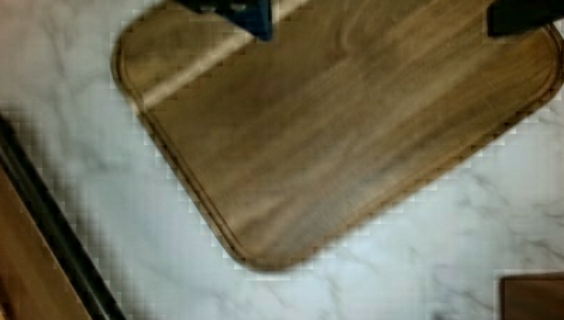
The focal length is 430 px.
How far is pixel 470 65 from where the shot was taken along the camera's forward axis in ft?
1.394

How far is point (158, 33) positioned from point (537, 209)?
41.8cm

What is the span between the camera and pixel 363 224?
1.376ft

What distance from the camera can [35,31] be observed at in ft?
1.546

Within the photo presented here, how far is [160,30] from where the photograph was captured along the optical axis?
44.9cm

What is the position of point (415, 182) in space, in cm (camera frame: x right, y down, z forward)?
(12.8, 2.2, 41.7)

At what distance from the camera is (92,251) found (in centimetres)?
44.5

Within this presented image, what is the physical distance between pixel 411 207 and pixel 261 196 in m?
0.147

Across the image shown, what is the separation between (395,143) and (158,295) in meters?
0.277

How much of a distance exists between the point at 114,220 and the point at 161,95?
5.34 inches

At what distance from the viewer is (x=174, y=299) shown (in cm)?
43.6

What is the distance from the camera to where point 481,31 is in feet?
1.405

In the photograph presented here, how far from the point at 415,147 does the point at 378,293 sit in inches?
5.78

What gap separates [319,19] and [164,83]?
0.170m

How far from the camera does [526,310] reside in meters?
0.384

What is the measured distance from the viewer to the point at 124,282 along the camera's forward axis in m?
0.441

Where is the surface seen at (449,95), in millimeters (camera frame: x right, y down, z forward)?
(164, -64, 423)

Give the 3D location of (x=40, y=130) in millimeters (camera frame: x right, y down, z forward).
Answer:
(-252, -31, 460)
